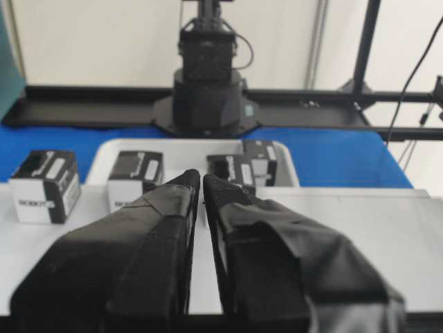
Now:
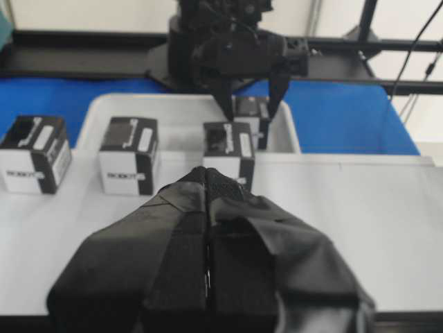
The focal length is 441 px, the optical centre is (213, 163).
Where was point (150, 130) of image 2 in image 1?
[156, 162]
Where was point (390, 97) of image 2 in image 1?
[386, 143]
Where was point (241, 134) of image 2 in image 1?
[243, 165]
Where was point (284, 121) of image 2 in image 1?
[283, 161]
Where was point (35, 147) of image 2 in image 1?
[48, 176]
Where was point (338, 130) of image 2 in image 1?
[337, 172]
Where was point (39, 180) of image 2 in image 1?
[50, 209]
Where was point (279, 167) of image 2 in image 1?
[279, 199]
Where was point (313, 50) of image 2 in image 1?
[310, 101]
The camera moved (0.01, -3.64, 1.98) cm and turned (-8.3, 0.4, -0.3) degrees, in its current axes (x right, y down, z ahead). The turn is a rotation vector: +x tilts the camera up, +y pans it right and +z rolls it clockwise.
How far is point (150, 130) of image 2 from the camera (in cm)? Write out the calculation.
Same point in image 1: (156, 162)
Lens distortion: small
Corrected for the turn = (156, 162) rotated by (8.3, -0.4, 0.3) degrees = (152, 97)
Parallax in y = 97 - 130 = -33 px
Pixels from centre = 97 - 163 = -66 px
Depth = (focal length · move down - pixels from centre · move ahead) / parallax = (441 · (-3.64) - (-66) · 1.98) / (-33) = (-1605.24 - (-130.68)) / (-33) = -1474.56 / (-33) = 44.7 cm
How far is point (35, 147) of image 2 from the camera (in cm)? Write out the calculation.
Same point in image 1: (48, 176)
Lens distortion: small
Corrected for the turn = (48, 176) rotated by (8.3, -0.4, 0.3) degrees = (44, 111)
Parallax in y = 111 - 147 = -36 px
Pixels from centre = 111 - 163 = -52 px
Depth = (focal length · move down - pixels from centre · move ahead) / parallax = (441 · (-3.64) - (-52) · 1.98) / (-36) = (-1605.24 - (-102.96)) / (-36) = -1502.28 / (-36) = 41.7 cm
